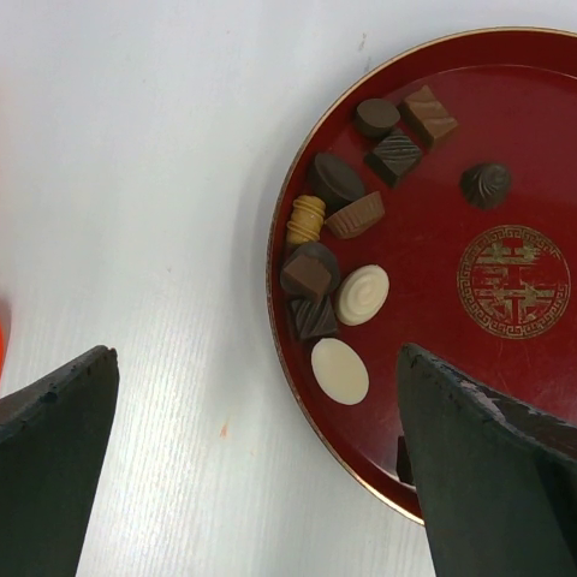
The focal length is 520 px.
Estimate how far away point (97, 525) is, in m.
0.30
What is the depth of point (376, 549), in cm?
30.1
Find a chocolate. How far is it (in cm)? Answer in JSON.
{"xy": [393, 159], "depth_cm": 30.9}
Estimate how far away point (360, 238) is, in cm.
31.7
